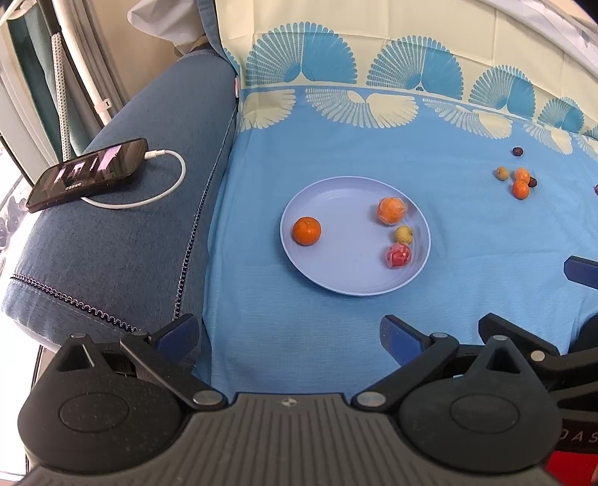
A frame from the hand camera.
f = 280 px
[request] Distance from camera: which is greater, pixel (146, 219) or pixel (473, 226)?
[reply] pixel (473, 226)
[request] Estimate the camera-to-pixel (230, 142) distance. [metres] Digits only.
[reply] 0.521
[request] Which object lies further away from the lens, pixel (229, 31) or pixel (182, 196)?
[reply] pixel (229, 31)
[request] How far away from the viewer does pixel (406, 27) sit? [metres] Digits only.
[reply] 0.462
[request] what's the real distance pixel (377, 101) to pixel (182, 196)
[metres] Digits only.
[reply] 0.523
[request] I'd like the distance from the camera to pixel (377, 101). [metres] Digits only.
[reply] 0.584
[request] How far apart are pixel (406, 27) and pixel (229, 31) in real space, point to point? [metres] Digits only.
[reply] 0.424
